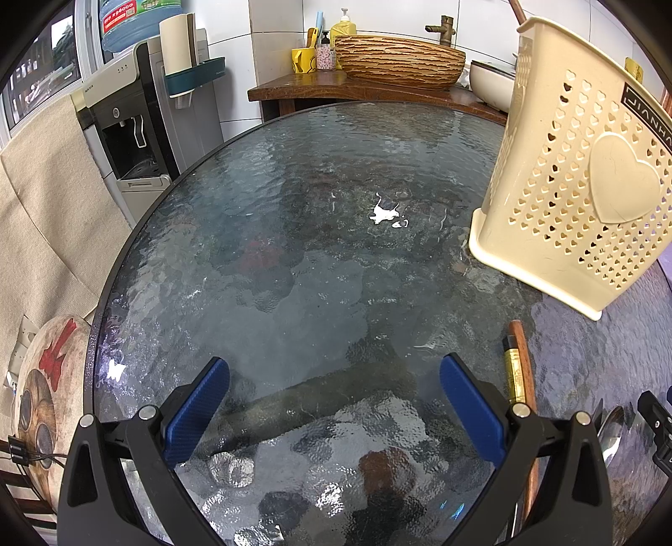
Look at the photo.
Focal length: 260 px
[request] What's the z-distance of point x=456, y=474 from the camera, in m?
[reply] Roughly 0.084 m from the viewpoint.
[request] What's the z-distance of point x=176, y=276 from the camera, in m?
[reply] Roughly 0.154 m from the viewpoint.
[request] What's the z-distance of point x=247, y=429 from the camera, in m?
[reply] Roughly 0.100 m from the viewpoint.
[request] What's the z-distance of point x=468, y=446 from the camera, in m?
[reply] Roughly 0.091 m from the viewpoint.
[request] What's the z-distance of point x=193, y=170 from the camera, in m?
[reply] Roughly 0.245 m from the viewpoint.
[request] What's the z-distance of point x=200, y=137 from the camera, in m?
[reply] Roughly 0.638 m from the viewpoint.
